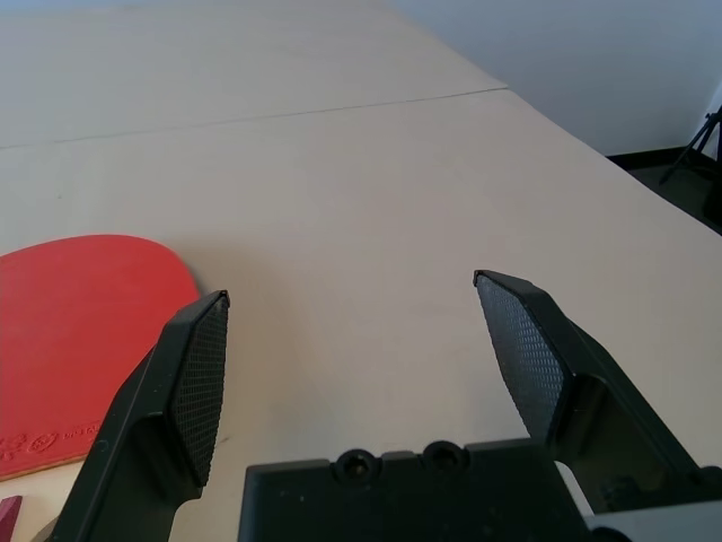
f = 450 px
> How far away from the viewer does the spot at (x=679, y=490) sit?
It's about 2.6 inches away.
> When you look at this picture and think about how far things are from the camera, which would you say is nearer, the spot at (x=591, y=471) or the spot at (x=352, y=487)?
The spot at (x=352, y=487) is nearer the lens.
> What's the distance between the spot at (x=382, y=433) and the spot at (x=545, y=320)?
It comes to 4.3 inches.
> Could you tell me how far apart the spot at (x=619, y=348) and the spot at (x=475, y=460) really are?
Straight line: 7.9 inches.
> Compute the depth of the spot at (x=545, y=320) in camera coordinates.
About 3.9 inches from the camera.
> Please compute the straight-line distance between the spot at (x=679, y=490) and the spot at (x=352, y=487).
Best guess: 1.9 inches.
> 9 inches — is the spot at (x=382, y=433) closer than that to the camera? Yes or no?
yes
